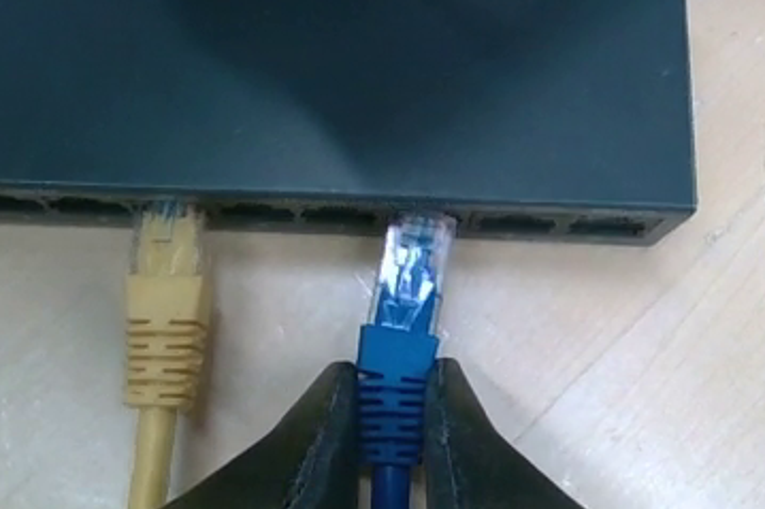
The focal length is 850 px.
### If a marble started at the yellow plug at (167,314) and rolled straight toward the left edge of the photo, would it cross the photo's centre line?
no

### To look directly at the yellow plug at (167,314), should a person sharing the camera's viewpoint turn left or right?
left

